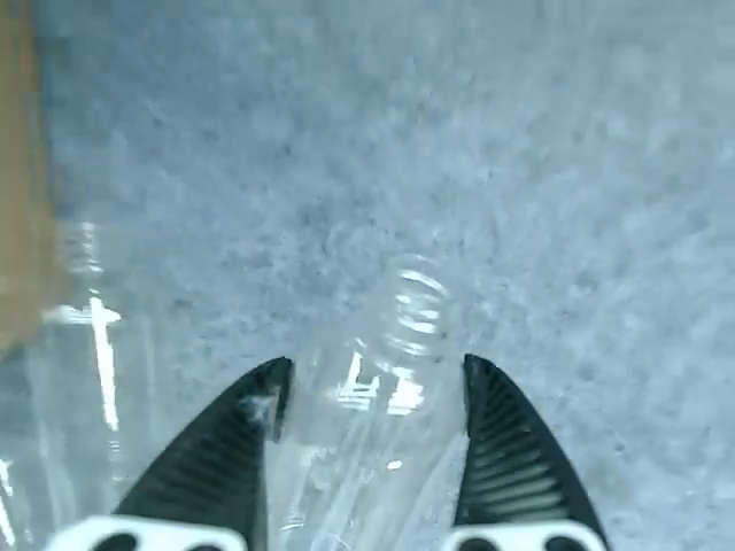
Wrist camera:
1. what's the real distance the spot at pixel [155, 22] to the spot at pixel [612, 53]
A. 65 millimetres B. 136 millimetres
B
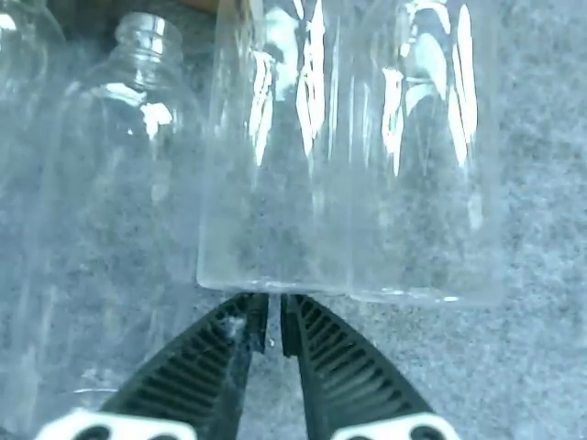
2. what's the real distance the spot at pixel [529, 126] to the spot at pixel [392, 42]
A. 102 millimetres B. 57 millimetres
B
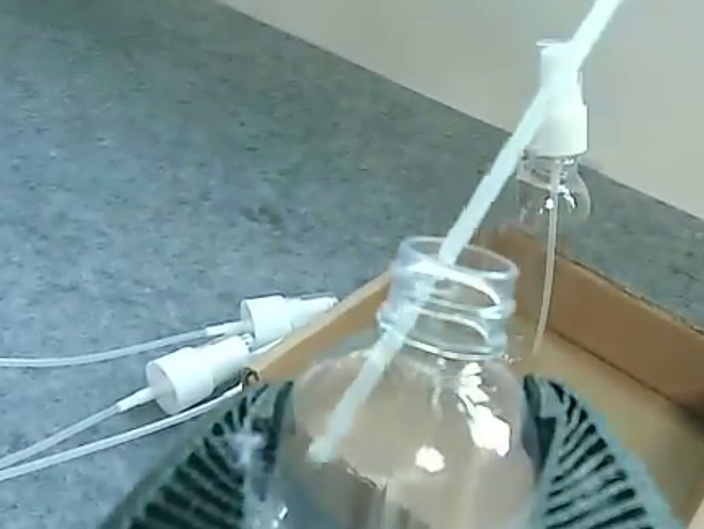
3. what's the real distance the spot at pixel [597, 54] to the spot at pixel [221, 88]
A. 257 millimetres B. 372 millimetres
A
